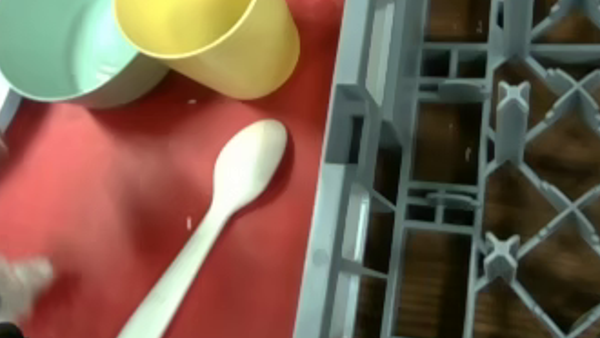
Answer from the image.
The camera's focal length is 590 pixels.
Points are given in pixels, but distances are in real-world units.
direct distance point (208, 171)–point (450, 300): 14.6 cm
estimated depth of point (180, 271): 31.8 cm
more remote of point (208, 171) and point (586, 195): point (208, 171)
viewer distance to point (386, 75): 23.8 cm
